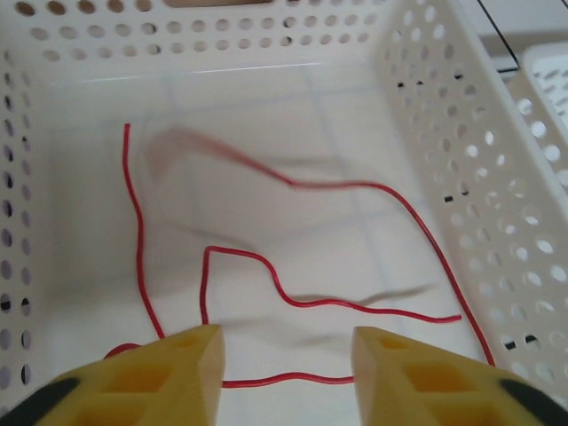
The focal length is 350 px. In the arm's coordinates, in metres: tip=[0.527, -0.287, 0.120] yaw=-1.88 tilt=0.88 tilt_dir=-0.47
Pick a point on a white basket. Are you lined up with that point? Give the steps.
White basket: at (90, 67)
Where the gripper would land, going straight down: (250, 354)
Error right in the image ≈ -0.109 m
Error up in the image ≈ 0.166 m
Image right, in the arm's axes = (cos(yaw), sin(yaw)) = (cos(-1.88), sin(-1.88)) = (-0.304, -0.953)
Image up, in the arm's axes = (-sin(yaw), cos(yaw)) = (0.953, -0.304)
Move = error right × image right + error up × image up = -0.109 × (-0.304, -0.953) + 0.166 × (0.953, -0.304) = (0.191, 0.053) m
Goal = tip + move = (0.527, -0.287) + (0.191, 0.053) = (0.718, -0.234) m
Distance to move = √(0.191² + 0.053²) = 0.198 m
Lined up (within 0.02 m)? 0.198 ≥ 0.02, so no
